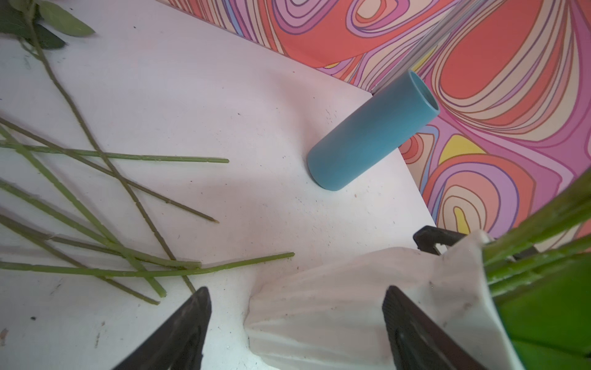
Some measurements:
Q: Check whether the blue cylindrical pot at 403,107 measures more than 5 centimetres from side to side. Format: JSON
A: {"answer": true}
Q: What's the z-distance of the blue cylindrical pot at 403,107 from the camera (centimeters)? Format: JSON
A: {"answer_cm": 27.6}
